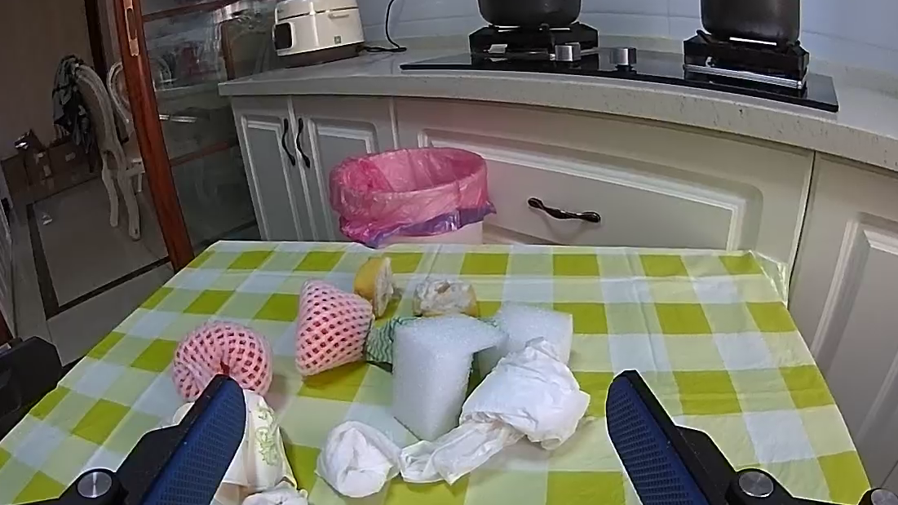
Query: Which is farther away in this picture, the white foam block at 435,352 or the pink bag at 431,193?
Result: The pink bag is further away.
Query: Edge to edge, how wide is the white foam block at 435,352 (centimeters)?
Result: roughly 6.2 centimeters
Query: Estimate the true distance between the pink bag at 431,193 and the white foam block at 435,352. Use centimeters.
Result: Around 37.1 centimeters, point to point.
